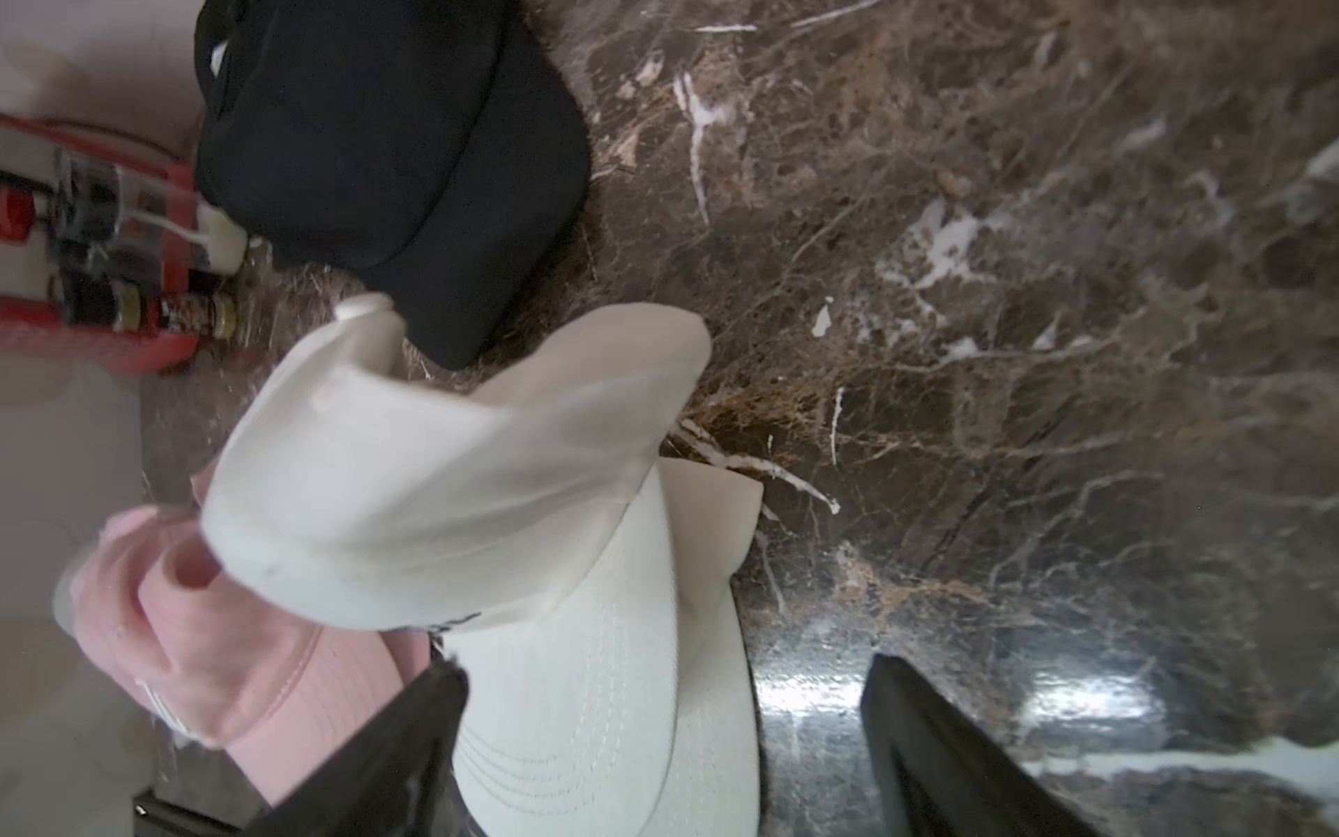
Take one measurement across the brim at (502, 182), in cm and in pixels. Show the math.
True span ~ 16.8 cm
Edges: (410, 340), (562, 82)
Span in pixels = sqrt((562 - 410)**2 + (340 - 82)**2) = 299 px
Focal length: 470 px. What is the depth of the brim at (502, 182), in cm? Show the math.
Depth = focal length * true span / span in pixels = 470 * 16.8 / 299 = 26.4 cm
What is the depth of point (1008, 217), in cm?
15.5
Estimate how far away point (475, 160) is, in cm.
25.3
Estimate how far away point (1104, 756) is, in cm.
14.0
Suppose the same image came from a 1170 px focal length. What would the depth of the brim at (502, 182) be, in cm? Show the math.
Depth = focal length * true span / span in pixels = 1170 * 16.8 / 299 = 65.7 cm
